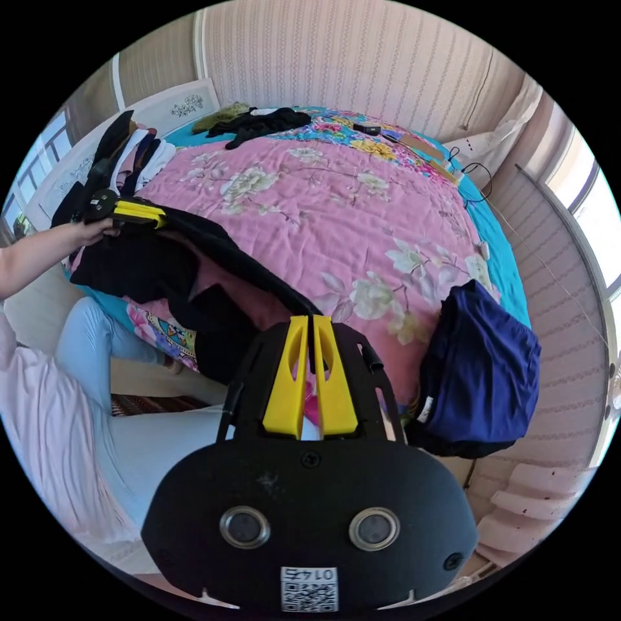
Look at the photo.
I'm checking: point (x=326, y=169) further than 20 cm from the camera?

Yes

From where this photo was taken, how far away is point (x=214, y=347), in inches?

About 10.0 in

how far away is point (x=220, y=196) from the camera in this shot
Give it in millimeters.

About 357 mm

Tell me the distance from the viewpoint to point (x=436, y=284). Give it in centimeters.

About 28.8 cm

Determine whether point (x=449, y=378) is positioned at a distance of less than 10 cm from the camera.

No

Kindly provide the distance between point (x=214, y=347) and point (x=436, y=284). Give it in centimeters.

About 39.8 cm

